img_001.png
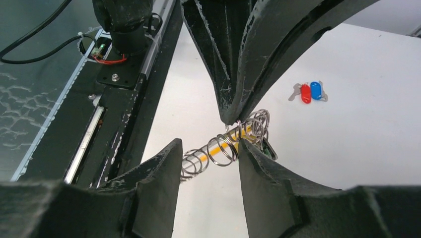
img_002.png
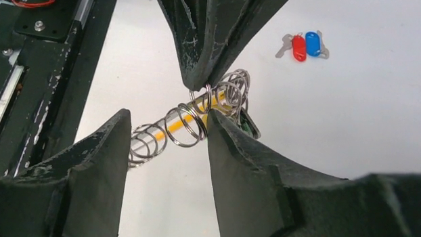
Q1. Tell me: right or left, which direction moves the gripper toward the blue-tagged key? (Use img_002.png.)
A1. right

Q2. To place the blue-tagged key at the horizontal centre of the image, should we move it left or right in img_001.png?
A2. left

